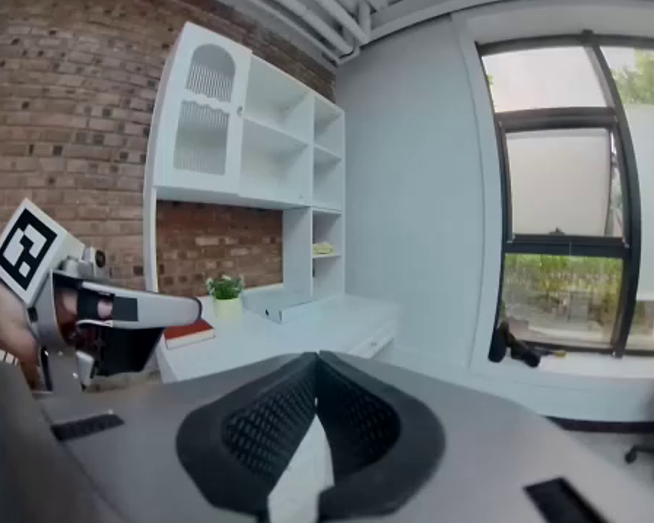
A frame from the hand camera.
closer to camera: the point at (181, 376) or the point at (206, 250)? point at (181, 376)
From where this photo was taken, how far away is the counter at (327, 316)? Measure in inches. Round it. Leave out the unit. 39
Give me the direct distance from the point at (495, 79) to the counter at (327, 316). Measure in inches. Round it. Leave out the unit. 77
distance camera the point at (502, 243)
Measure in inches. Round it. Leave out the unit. 42
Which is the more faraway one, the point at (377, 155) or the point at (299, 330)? point at (377, 155)
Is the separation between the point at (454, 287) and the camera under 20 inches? No.
